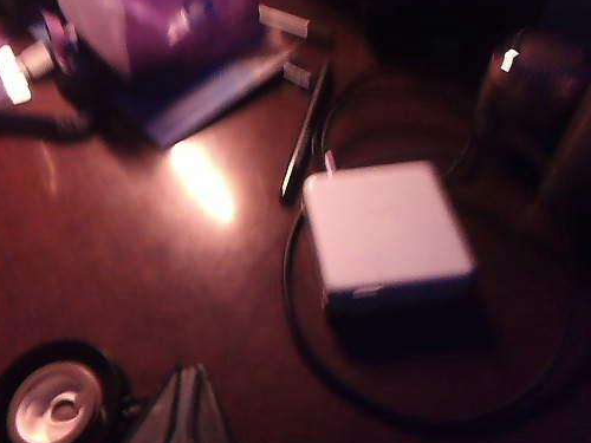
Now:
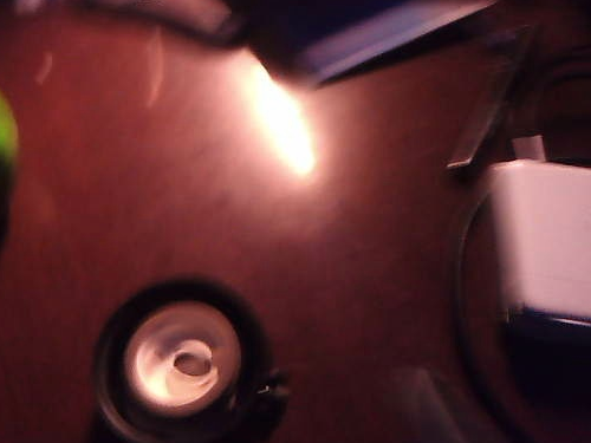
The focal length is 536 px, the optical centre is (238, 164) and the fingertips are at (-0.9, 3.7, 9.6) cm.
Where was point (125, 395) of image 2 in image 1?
out of view
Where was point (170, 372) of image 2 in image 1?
[49, 422]
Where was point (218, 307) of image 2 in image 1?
[80, 357]
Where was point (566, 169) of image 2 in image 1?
[348, 173]
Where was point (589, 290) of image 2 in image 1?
[374, 261]
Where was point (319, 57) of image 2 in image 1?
[156, 130]
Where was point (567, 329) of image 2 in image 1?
[366, 296]
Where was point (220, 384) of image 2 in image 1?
[84, 417]
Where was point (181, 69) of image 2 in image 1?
[44, 165]
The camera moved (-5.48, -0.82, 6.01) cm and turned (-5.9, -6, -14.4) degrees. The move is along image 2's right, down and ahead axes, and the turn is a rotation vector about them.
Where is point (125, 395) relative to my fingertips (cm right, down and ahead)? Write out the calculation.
Same point in image 1: out of view, so can't triangulate
Depth by eye: about 18.0 cm
Right of the camera = (x - centre x) * depth / focal length = (125 - 238) * 18.0 / 536 = -3.8 cm
Down from the camera = (y - centre y) * depth / focal length = (395 - 164) * 18.0 / 536 = 7.8 cm
From the fingertips = (right, down, depth) - fingertips = (-3.8, 7.8, 18.0) - (-0.9, 3.7, 9.6) = (-2.9, 4.1, 8.4) cm
Would the fingertips close on that exact spot? no
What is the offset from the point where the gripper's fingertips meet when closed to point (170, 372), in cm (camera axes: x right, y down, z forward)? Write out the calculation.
Same point in image 1: (49, 422)
Lens distortion: small
With the camera's turn undone = (49, 422) rotated by (5.9, 6, 14.4) degrees = (69, 306)
Disparity in x = 69 - 170 = -101 px
Pixels from centre = 69 - 238 = -169 px
Depth = (focal length * move right - pixels from centre * move ahead) / disparity = (536 * (-5.48) - (-169) * 6.01) / (-101) = (-2937.28 - (-1015.69)) / (-101) = -1921.59 / (-101) = 19.0 cm
Right of the camera = (x - centre x) * depth / focal length = (170 - 238) * 19.0 / 536 = -2.4 cm
Down from the camera = (y - centre y) * depth / focal length = (372 - 164) * 19.0 / 536 = 7.4 cm
From the fingertips = (right, down, depth) - fingertips = (-2.4, 7.4, 19.0) - (-0.9, 3.7, 9.6) = (-1.5, 3.7, 9.4) cm
Would the fingertips close on that exact spot? no
